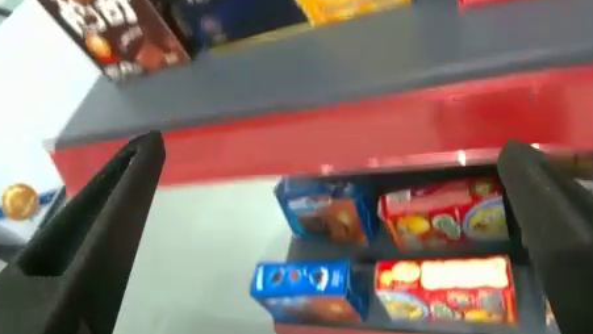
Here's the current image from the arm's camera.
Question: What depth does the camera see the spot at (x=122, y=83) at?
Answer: 372 millimetres

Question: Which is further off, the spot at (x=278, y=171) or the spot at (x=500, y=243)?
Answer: The spot at (x=500, y=243)

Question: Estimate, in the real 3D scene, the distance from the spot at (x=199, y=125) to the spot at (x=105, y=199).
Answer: 198 millimetres

